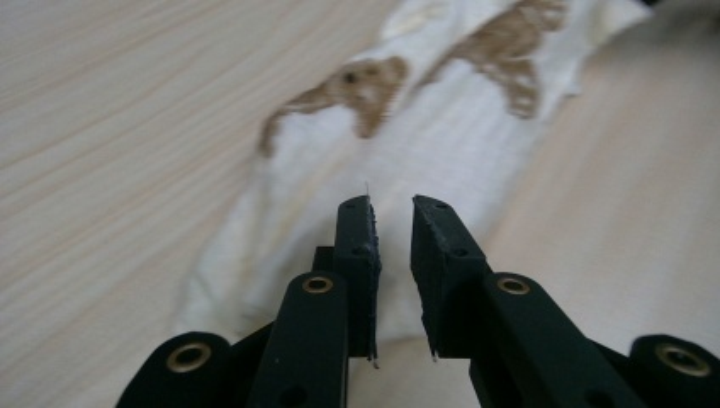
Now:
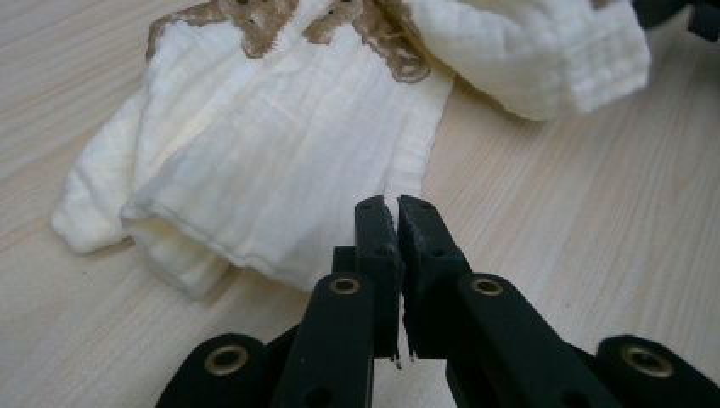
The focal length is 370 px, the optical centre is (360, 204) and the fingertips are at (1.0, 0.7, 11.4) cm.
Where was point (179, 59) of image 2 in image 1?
[295, 159]
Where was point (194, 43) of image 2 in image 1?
[308, 136]
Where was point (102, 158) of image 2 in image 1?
[221, 264]
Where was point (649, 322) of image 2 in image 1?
out of view
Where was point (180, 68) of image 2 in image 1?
[297, 169]
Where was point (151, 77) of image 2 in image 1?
[271, 182]
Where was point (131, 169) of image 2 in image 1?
[248, 275]
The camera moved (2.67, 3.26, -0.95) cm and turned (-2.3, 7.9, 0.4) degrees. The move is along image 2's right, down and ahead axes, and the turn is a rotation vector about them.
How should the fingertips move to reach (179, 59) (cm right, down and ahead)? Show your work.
In image 1: (295, 159)
Lens distortion: small
Corrected for the turn = (295, 159) rotated by (2.3, -7.9, -0.4) degrees = (240, 143)
Shift in y = 143 - 59 = 84 px
Pixels from centre = 143 - 204 = -61 px
Depth = (focal length · move down - pixels from centre · move ahead) / shift = (370 · 3.26 - (-61) · (-0.95)) / 84 = (1206.2 - 57.95) / 84 = 1148.25 / 84 = 13.7 cm
Right of the camera = (x - centre x) · depth / focal length = (179 - 360) · 13.7 / 370 = -6.7 cm
Down from the camera = (y - centre y) · depth / focal length = (59 - 204) · 13.7 / 370 = -5.4 cm
From the fingertips = (right, down, depth) - fingertips = (-6.7, -5.4, 13.7) - (1.0, 0.7, 11.4) = (-7.7, -6.1, 2.3) cm
Would closing now pinch that exact spot? no
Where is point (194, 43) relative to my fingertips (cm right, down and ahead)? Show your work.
In image 1: (308, 136)
Lens distortion: small
Corrected for the turn = (308, 136) rotated by (2.3, -7.9, -0.4) degrees = (253, 119)
Shift in y = 119 - 43 = 76 px
Pixels from centre = 119 - 204 = -85 px
Depth = (focal length · move down - pixels from centre · move ahead) / shift = (370 · 3.26 - (-85) · (-0.95)) / 76 = (1206.2 - 80.75) / 76 = 1125.45 / 76 = 14.8 cm
Right of the camera = (x - centre x) · depth / focal length = (194 - 360) · 14.8 / 370 = -6.6 cm
Down from the camera = (y - centre y) · depth / focal length = (43 - 204) · 14.8 / 370 = -6.4 cm
From the fingertips = (right, down, depth) - fingertips = (-6.6, -6.4, 14.8) - (1.0, 0.7, 11.4) = (-7.6, -7.1, 3.4) cm
Would closing now pinch that exact spot? no
